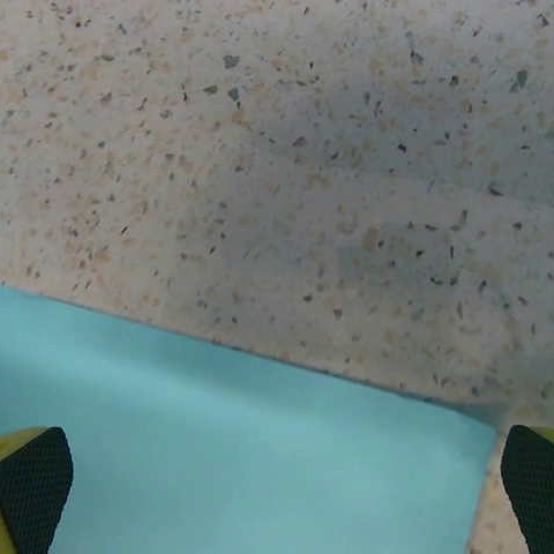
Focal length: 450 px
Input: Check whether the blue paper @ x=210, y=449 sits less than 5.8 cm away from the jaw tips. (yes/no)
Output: yes
